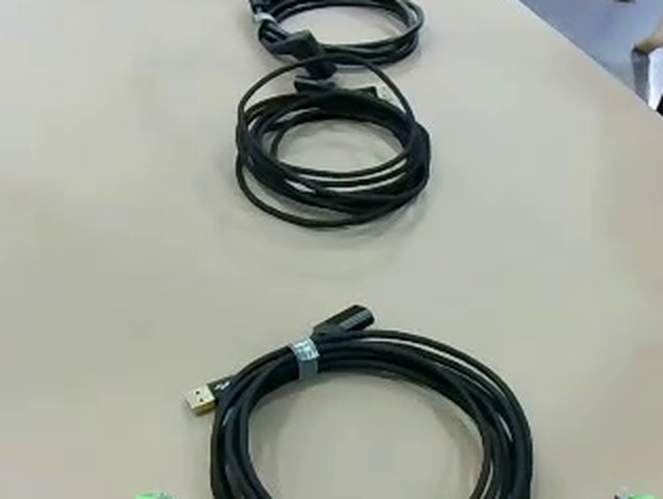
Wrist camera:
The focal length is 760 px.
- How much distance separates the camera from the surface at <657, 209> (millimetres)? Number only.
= 503
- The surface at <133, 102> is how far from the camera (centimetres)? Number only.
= 58.2
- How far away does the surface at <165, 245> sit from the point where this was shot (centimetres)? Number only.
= 46.5
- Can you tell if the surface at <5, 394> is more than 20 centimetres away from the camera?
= yes
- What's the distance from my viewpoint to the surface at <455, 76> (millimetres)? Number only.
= 616
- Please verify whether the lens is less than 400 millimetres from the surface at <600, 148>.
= no
